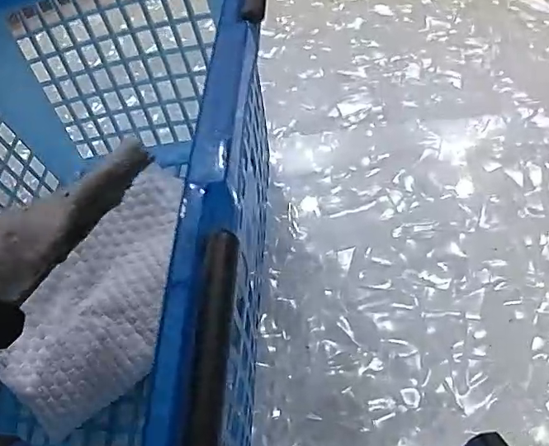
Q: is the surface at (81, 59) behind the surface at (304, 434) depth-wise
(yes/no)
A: Yes.
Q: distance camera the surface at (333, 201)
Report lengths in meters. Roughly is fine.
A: 0.27
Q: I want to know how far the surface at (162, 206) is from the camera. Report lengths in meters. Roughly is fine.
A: 0.23
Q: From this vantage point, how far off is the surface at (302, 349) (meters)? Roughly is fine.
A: 0.22
